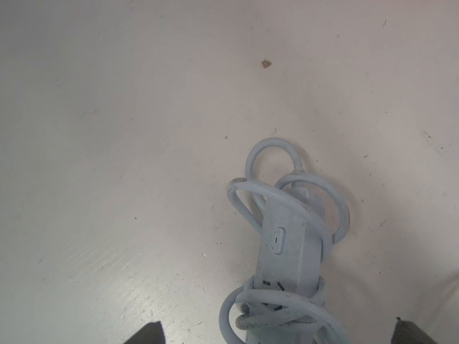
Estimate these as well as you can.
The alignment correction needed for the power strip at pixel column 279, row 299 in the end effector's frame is 0.9 centimeters to the right and 3.0 centimeters down.
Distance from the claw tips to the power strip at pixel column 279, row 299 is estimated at 5.3 centimeters.
